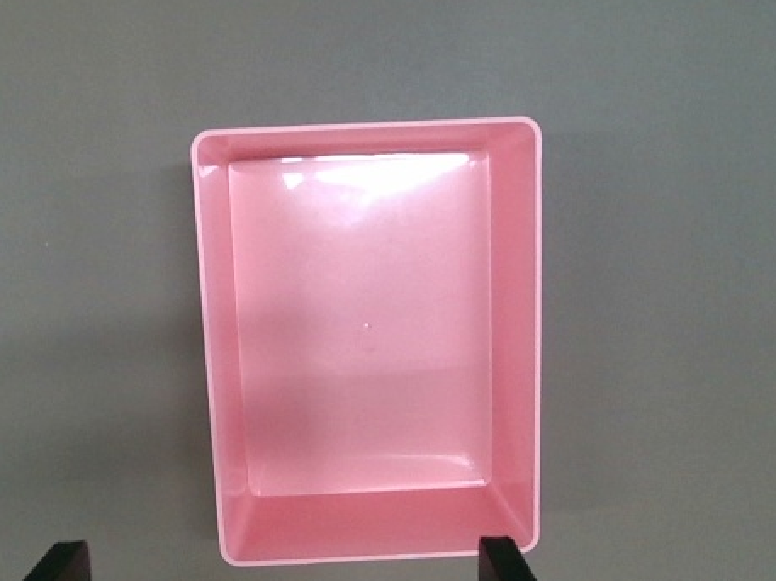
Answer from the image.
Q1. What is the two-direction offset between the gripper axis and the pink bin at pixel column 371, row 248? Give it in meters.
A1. You'd move 0.051 m right and 0.065 m up.

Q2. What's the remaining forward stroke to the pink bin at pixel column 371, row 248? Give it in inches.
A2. I'd say 15.9 in.

